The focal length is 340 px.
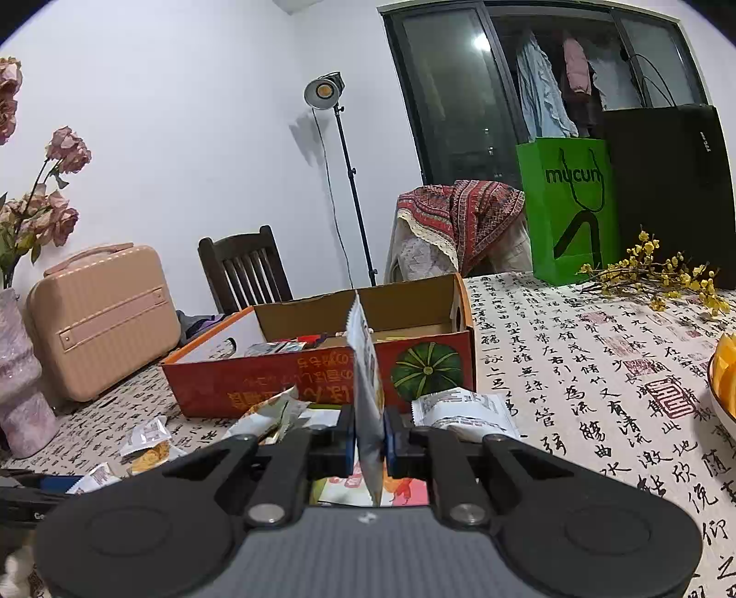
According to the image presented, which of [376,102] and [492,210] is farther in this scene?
[376,102]

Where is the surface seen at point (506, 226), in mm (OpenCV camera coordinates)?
(486, -376, 1102)

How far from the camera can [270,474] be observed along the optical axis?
0.224 ft

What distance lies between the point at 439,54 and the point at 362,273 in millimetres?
1532

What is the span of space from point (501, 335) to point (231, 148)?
1245 millimetres

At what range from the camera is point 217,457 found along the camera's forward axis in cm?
7.5

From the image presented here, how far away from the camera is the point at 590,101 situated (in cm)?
191.7

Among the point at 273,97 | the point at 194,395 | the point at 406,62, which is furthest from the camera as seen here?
the point at 406,62

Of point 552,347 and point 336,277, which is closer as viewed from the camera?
point 552,347

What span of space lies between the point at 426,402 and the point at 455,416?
0.03 meters

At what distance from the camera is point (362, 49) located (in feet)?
5.15

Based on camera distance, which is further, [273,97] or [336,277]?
[336,277]

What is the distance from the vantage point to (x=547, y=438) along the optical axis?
21.5 cm

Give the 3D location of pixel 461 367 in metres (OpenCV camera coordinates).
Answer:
(0.073, 0.028, 0.263)

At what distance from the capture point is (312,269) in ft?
5.75

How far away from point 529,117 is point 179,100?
92.97 inches

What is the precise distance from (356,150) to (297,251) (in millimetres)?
700

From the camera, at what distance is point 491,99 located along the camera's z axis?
5.364 feet

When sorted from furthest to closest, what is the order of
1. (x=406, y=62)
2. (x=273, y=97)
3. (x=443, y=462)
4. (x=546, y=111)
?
(x=546, y=111) > (x=406, y=62) > (x=273, y=97) > (x=443, y=462)

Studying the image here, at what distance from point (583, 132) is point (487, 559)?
3221mm

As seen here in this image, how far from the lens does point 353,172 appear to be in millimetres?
1707

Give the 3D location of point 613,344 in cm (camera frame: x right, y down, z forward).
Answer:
(27.1, 1.3, 30.8)

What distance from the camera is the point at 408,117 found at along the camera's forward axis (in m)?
1.73
